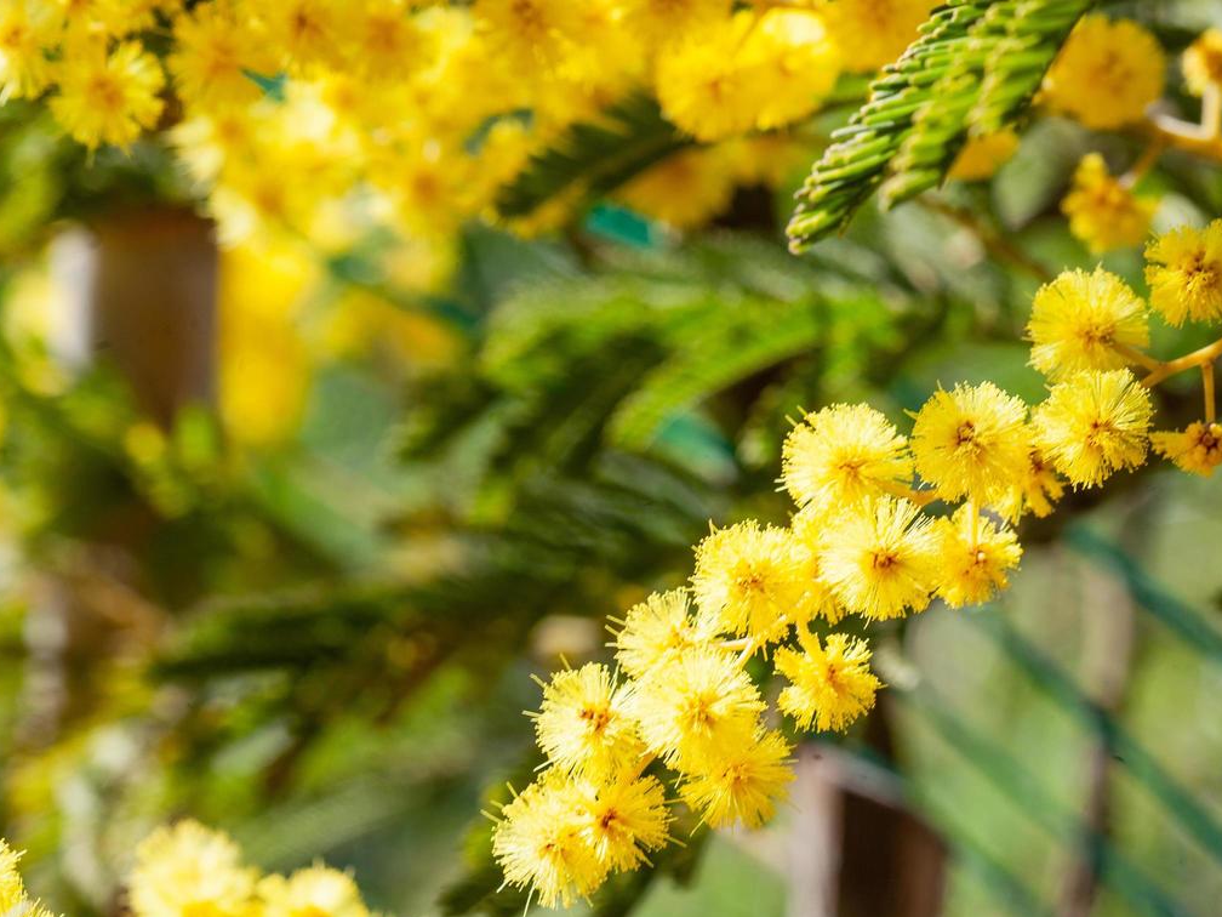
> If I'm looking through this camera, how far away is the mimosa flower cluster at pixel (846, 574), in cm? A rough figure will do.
23 cm or so.
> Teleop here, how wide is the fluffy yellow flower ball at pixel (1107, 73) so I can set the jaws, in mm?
14 mm
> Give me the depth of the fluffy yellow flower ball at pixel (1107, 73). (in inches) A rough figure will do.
Somewhere near 12 in.
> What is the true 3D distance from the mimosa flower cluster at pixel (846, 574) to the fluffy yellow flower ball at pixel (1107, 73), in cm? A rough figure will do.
Straight line: 9 cm.
